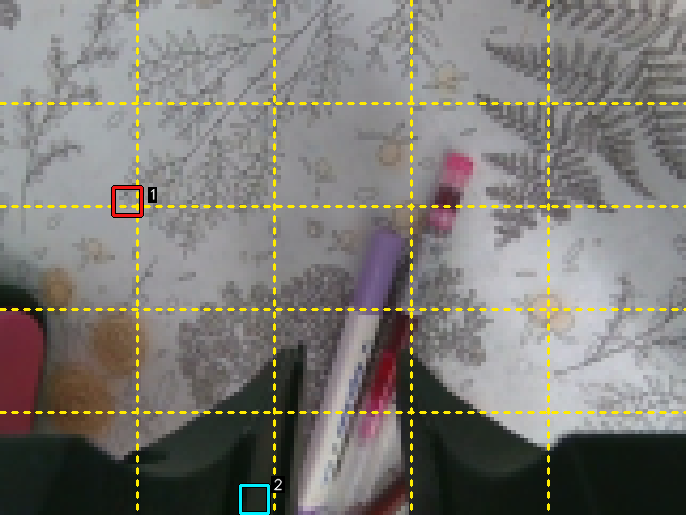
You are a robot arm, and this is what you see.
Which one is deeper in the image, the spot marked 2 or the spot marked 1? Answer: the spot marked 1
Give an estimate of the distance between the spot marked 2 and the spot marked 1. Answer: approximately 188 mm
